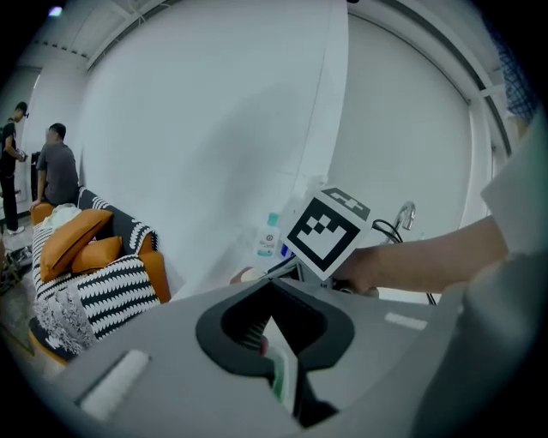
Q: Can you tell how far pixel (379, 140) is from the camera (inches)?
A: Around 18.6 inches
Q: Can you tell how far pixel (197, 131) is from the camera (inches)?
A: Around 14.9 inches
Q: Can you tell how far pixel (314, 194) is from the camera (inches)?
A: Around 4.7 inches
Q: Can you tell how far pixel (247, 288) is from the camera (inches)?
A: Around 3.3 inches
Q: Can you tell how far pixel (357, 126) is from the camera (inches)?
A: Around 18.5 inches
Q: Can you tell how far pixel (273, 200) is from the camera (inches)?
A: Around 16.6 inches
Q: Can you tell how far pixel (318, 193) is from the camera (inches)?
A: Around 4.7 inches
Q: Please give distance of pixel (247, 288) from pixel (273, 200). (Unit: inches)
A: Around 14.0 inches
